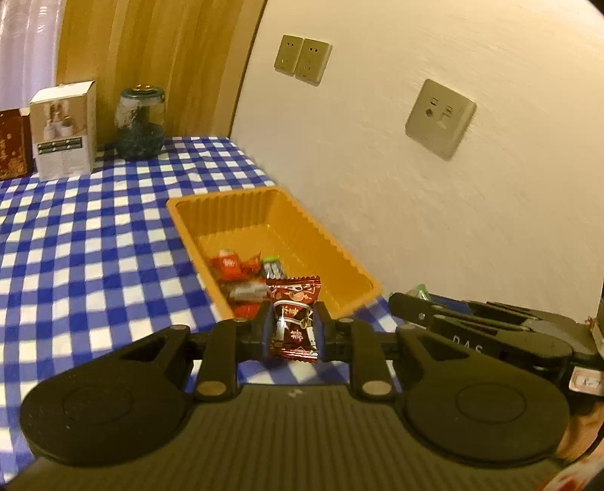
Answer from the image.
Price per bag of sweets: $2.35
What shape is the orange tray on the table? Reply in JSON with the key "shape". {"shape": "rectangular"}
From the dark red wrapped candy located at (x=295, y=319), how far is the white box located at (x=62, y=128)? Straight-line distance, the dark red wrapped candy located at (x=295, y=319) to the white box located at (x=62, y=128): 23 inches.
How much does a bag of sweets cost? $2.35
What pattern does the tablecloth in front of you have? Blue and white checks
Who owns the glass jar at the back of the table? I can't tell from the photo who owns the jar.
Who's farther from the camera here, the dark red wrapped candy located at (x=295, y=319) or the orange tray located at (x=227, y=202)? Between the dark red wrapped candy located at (x=295, y=319) and the orange tray located at (x=227, y=202), the greater distance from the camera belongs to the orange tray.
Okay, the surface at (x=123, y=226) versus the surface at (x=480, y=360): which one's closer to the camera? Between the surface at (x=480, y=360) and the surface at (x=123, y=226), the nearer to the camera turns out to be the surface at (x=480, y=360).
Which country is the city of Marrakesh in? Morocco
